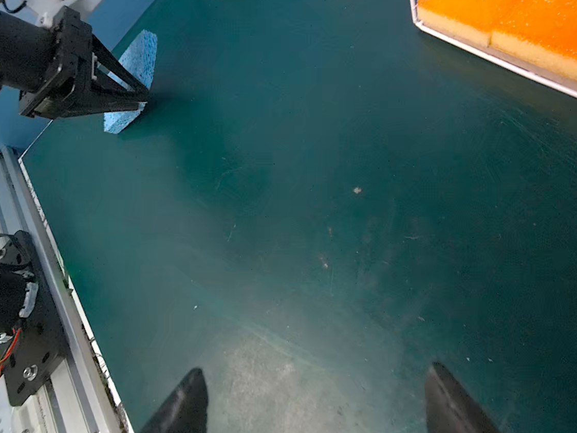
**What's the depth of pixel (199, 142) in this frame?
(1) 0.390 m
(2) 0.152 m
(3) 0.244 m
(4) 0.623 m**
(1) 0.390 m

**Do you think pixel (139, 80) or pixel (273, 262) is closer to the camera?
(1) pixel (139, 80)
(2) pixel (273, 262)**
(2) pixel (273, 262)

**Give the depth of pixel (376, 31) relative to the camera.
(1) 0.647 m
(2) 1.263 m
(3) 0.331 m**
(3) 0.331 m

**So how far away from us is pixel (478, 44) in this picture?
(1) 0.065 m
(2) 0.260 m
(3) 0.130 m
(4) 0.518 m**
(2) 0.260 m

**camera to pixel (500, 294) distance pls
(1) 0.112 m
(2) 0.030 m
(3) 0.058 m
(4) 0.217 m**
(4) 0.217 m

**distance camera pixel (246, 336)
(1) 0.199 m
(2) 0.287 m
(3) 0.138 m
(4) 0.096 m**
(2) 0.287 m

**For the log: distance between pixel (273, 262) and pixel (139, 80)?
(1) 0.125 m
(2) 0.241 m**
(2) 0.241 m

**In three-dimensional space, how far apart are pixel (246, 336) and pixel (478, 44)?
(1) 0.417 m
(2) 0.197 m
(3) 0.135 m
(4) 0.286 m**
(4) 0.286 m

